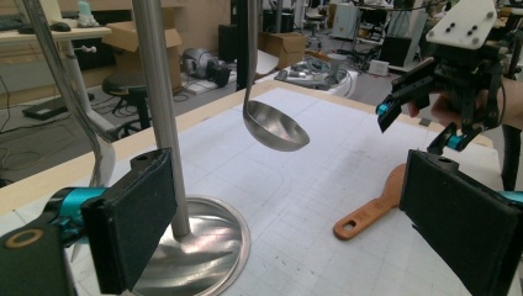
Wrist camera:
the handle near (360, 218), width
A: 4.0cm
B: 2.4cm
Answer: B
